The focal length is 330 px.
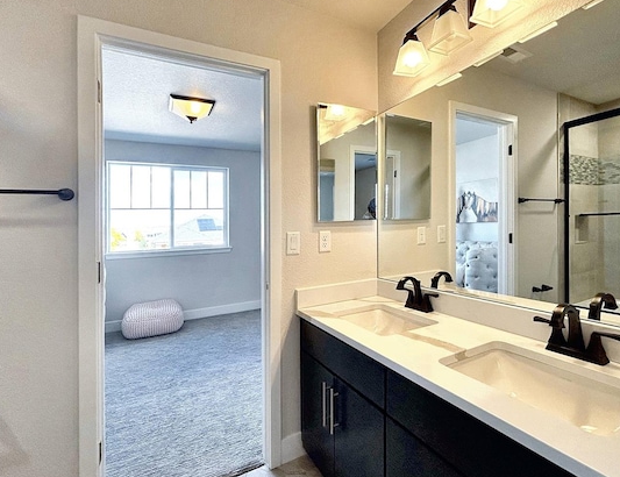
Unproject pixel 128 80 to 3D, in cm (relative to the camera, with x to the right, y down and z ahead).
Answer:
(-142, -123, 272)

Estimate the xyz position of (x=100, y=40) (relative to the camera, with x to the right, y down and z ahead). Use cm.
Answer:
(-86, -81, 144)

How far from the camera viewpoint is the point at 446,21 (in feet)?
4.69

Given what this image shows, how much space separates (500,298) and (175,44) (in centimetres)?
182

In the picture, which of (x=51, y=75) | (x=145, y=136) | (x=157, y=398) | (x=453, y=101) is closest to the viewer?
(x=51, y=75)

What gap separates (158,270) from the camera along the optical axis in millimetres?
4525

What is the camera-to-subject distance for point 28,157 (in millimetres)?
1326

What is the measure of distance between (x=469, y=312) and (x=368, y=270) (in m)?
0.70

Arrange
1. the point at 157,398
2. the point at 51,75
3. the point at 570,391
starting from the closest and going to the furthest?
the point at 570,391 → the point at 51,75 → the point at 157,398

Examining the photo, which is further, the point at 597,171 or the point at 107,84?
the point at 107,84

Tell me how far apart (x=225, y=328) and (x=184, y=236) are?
148 cm

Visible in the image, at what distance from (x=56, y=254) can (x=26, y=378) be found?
0.49 metres

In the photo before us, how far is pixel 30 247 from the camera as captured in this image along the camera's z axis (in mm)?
1325

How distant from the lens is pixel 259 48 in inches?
67.6

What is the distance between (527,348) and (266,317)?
119 centimetres

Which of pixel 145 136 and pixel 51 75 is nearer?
pixel 51 75

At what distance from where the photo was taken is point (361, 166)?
203 cm

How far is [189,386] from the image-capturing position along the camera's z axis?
2.70 m

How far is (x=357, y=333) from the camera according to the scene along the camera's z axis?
4.38 feet

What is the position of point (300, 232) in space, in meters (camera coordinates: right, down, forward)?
(-0.05, -0.03, 1.82)

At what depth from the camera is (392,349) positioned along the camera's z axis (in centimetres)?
114

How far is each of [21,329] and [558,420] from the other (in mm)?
1766

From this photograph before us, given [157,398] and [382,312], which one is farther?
[157,398]
